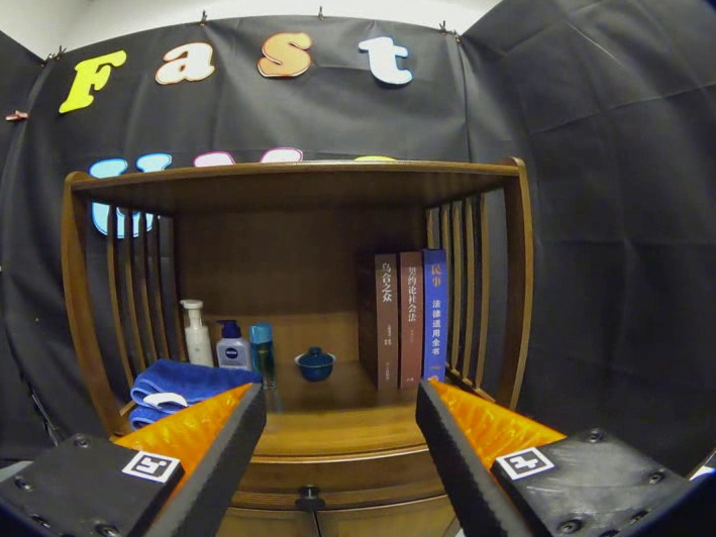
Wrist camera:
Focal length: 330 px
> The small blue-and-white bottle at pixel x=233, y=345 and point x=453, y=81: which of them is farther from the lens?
point x=453, y=81
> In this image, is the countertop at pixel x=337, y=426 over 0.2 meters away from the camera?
Yes
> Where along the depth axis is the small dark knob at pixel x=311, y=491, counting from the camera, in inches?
13.4
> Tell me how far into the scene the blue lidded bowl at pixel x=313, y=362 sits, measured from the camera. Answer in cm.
56.8
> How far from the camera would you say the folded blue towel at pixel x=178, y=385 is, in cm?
39.5
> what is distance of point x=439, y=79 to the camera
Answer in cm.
100.6
